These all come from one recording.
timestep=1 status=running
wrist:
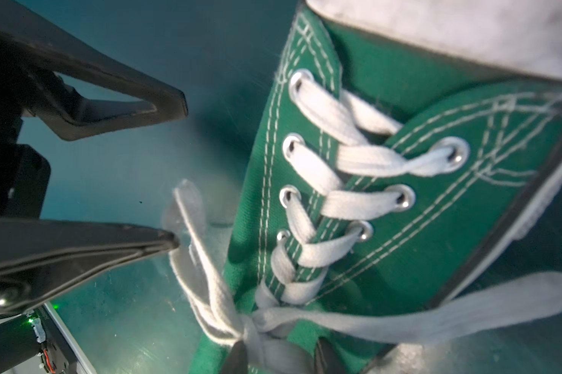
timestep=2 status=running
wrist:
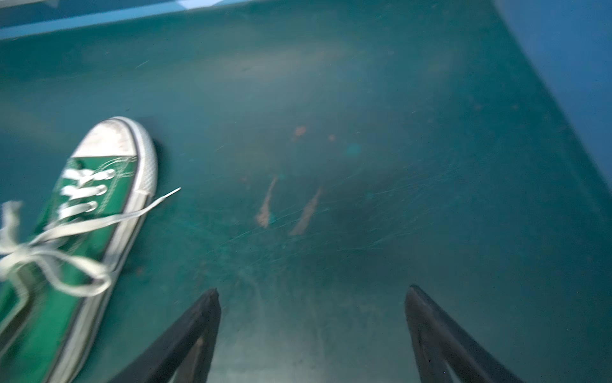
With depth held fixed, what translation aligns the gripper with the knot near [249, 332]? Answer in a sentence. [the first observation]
Adjust 0.8 centimeters left and 0.7 centimeters up.
